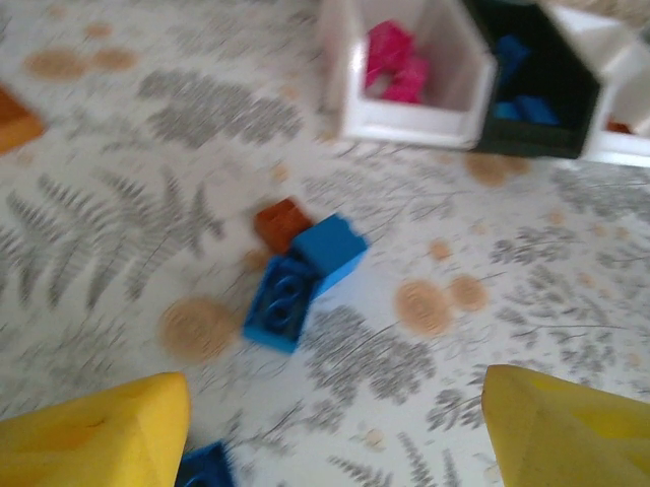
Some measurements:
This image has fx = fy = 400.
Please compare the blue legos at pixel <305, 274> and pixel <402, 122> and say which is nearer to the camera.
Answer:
blue legos at pixel <305, 274>
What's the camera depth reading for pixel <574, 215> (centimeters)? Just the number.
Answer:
37.1
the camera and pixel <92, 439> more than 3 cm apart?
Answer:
Yep
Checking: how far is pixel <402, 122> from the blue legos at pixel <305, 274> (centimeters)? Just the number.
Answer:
15.8
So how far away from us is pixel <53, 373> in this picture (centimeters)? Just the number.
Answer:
19.4
